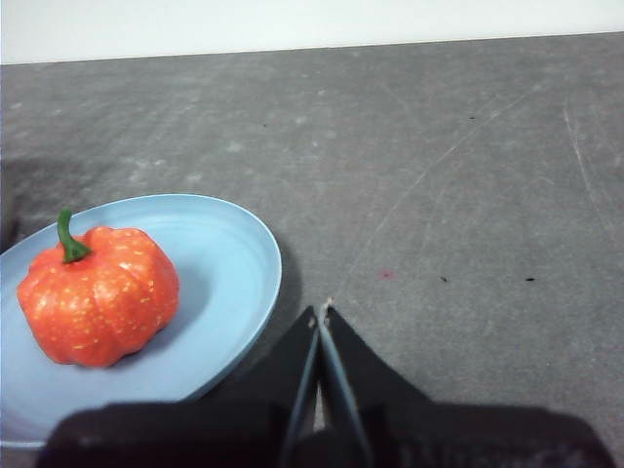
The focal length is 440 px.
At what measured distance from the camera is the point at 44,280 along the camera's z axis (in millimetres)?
228

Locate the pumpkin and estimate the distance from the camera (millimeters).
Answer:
[99,292], 226 millimeters

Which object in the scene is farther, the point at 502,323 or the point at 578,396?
the point at 502,323

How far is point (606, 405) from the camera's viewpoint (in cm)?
21.3

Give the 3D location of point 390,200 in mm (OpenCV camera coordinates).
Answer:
(58, -27, 363)

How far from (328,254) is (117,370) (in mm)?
151

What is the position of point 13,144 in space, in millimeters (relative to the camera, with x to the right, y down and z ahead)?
(-354, -102, 508)

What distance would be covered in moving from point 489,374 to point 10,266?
0.313 meters

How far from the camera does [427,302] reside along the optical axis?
0.897 feet

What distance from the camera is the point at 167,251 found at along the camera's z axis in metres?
0.328

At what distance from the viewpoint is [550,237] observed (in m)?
0.310

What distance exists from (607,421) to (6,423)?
0.296 m

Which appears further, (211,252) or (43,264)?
(211,252)

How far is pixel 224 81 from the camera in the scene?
0.625 metres

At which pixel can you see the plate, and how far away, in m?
(230,263), 0.310 m

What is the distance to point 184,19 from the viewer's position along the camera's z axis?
72.3 centimetres

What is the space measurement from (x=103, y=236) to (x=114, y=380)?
8.1 centimetres

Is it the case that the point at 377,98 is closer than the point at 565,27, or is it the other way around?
the point at 377,98

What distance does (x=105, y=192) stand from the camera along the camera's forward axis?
0.409m
